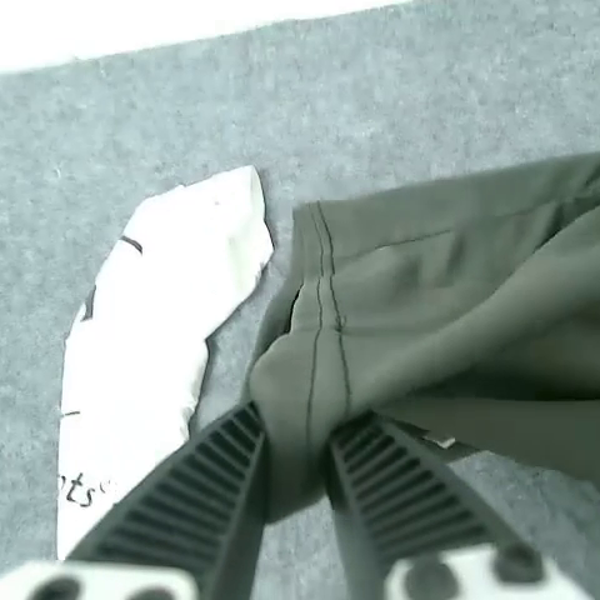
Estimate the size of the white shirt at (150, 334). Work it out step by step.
Actual size ≈ 23.8 cm
Edge pixels: (56, 538), (226, 171)
Apparent size = √((226 − 56)² + (538 − 171)²) = 404 px
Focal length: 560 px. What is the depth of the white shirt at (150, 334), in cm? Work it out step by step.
Distance from the camera = focal length × actual size ÷ apparent size = 560 × 23.8 ÷ 404 = 33.0 cm
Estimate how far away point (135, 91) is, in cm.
44.8
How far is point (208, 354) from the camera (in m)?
0.359
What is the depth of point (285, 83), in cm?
42.6
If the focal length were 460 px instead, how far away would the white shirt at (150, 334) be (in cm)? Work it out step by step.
Distance from the camera = focal length × actual size ÷ apparent size = 460 × 23.8 ÷ 404 = 27.1 cm
